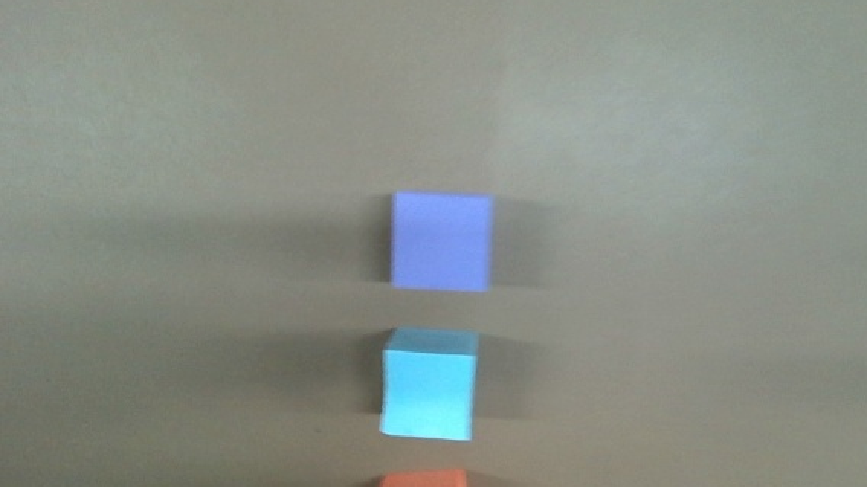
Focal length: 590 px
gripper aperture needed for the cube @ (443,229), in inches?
Close to 2 in.
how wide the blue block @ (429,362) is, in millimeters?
Roughly 57 mm.
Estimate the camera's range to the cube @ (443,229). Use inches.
Around 14 in.
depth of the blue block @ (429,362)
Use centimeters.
I'd say 38 cm.
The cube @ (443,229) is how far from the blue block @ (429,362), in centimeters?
Straight line: 9 cm.
